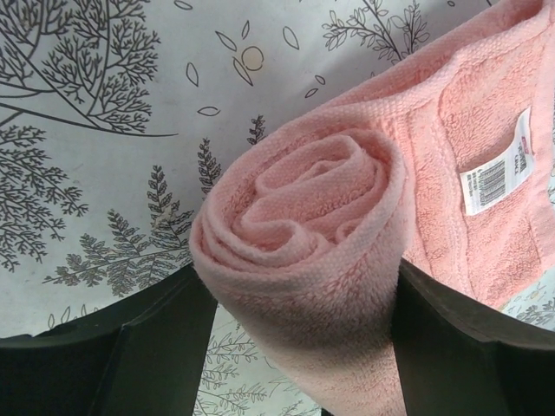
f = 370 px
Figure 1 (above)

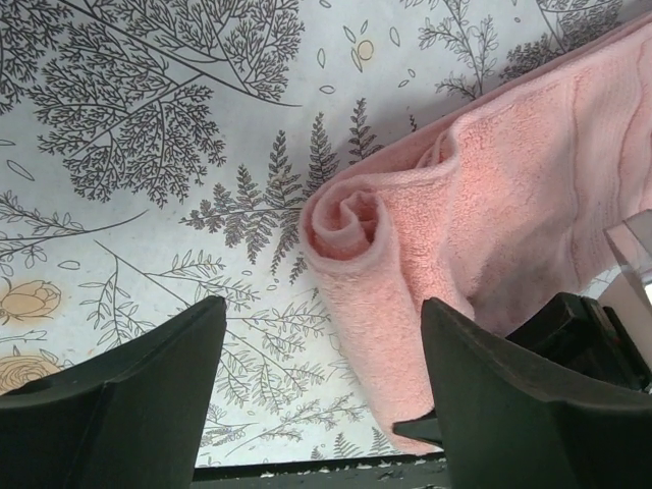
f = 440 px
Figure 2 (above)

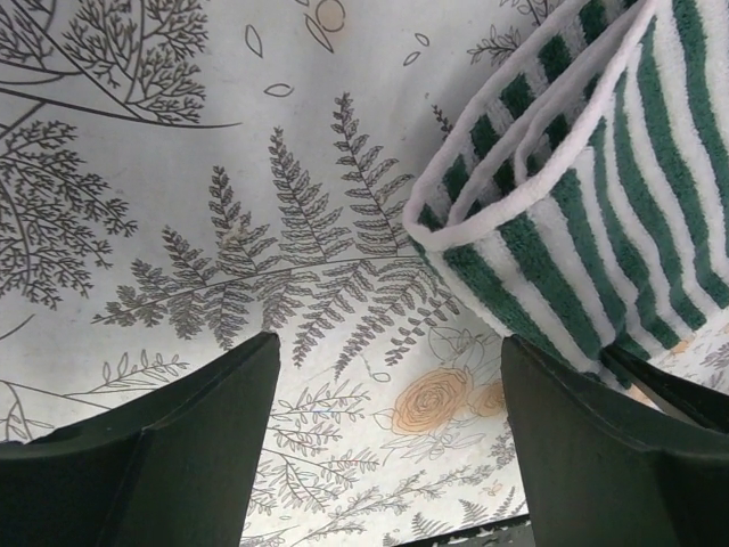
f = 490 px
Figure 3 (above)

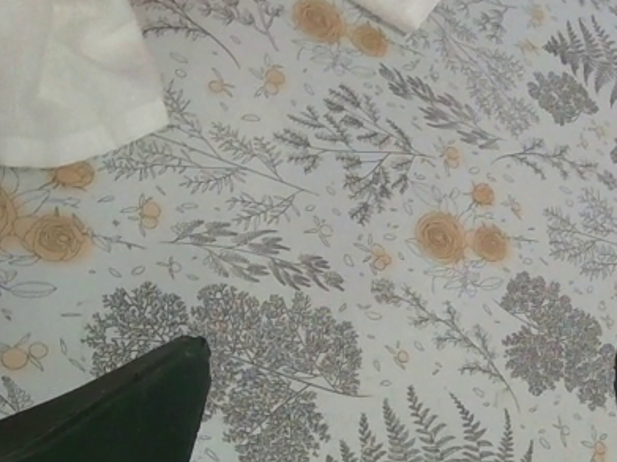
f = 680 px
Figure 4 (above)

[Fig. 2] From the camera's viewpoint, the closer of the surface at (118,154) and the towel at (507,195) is the surface at (118,154).
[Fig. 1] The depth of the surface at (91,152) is 11.5 centimetres.
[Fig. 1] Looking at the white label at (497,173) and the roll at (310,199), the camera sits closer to the roll.
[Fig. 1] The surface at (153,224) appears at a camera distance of 13.5 centimetres.
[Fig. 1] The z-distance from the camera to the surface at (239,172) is 12.0 centimetres.
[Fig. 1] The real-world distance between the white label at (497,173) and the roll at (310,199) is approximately 10.4 centimetres.
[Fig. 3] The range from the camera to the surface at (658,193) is 17.4 centimetres.
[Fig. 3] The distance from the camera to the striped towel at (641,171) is 16.6 centimetres.
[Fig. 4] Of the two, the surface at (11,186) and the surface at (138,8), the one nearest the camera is the surface at (11,186).
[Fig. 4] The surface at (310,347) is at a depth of 41.1 centimetres.
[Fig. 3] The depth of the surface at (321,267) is 15.5 centimetres.
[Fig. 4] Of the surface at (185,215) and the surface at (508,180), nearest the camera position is the surface at (185,215).
